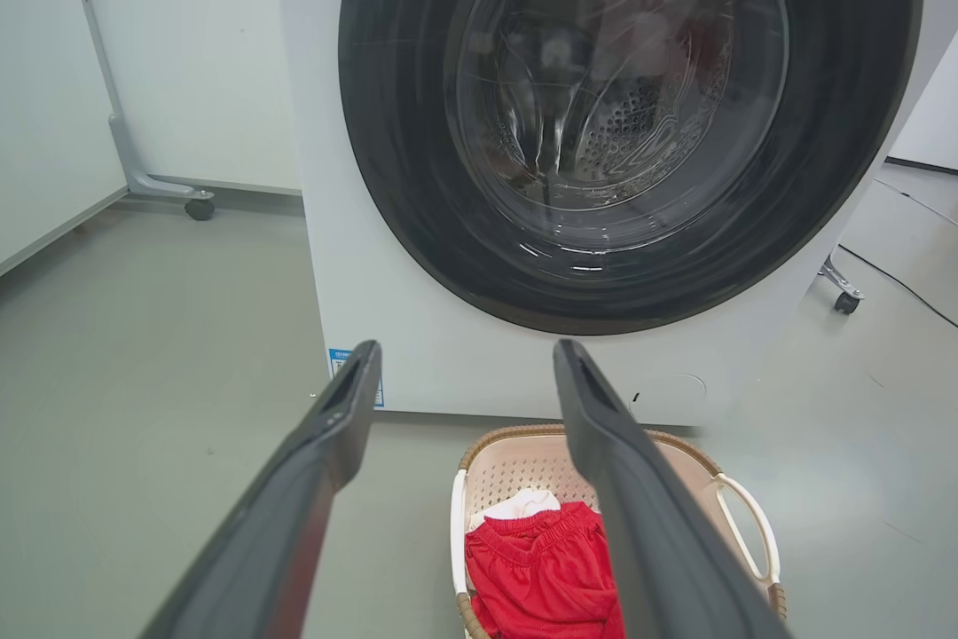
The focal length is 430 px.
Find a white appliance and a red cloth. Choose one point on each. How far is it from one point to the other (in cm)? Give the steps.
White appliance: at (586, 162), depth ≈ 46.4 cm
Red cloth: at (539, 566), depth ≈ 46.1 cm
Offset in the image plane ≈ 44.1 cm
Depth offset = 46.4 − 46.1 = 0.3 cm
Straight-line distance = √(offset in the image plane² + depth offset²) = √(44.1² + 0.3²) = 44.1 cm
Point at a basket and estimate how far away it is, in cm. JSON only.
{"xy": [515, 460], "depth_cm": 51.1}
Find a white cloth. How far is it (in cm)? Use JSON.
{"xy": [531, 500], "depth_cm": 52.9}
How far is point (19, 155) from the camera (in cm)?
77.1
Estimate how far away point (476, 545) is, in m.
0.472
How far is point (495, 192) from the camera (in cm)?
44.8
